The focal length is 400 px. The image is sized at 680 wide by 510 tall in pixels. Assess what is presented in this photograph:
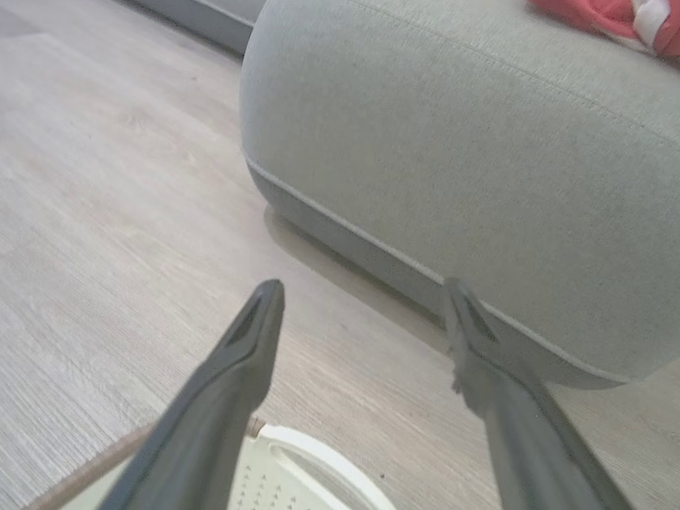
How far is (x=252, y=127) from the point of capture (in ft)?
1.65

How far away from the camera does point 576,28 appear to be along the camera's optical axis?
35.9 cm

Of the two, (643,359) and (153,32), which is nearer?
(643,359)

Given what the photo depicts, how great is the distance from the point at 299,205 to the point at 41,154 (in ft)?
1.42

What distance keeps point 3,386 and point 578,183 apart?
1.849 ft

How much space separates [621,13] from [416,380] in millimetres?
453

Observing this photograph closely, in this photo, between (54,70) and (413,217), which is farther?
(54,70)

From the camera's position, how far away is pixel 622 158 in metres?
0.30

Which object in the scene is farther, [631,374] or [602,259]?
[631,374]

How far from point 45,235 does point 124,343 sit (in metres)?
0.20

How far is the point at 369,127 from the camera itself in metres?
0.41

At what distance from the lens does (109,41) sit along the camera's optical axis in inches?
37.93

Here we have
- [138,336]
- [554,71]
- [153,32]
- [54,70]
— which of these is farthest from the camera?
[153,32]

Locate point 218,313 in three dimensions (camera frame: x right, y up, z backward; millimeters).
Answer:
(-148, -72, -501)

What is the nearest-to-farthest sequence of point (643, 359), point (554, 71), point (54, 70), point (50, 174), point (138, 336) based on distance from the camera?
point (554, 71) → point (643, 359) → point (138, 336) → point (50, 174) → point (54, 70)

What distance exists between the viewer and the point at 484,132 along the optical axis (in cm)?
34.7

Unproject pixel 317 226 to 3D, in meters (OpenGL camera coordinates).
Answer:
(-0.031, 0.038, -0.538)

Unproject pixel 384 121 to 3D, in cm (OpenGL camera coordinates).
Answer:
(4.5, 13.6, -39.5)

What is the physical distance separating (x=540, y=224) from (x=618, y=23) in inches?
8.41

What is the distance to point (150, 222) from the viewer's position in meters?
0.58

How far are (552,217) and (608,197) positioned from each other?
47 millimetres

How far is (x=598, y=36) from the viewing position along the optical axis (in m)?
0.36

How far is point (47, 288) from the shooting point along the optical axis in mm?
478
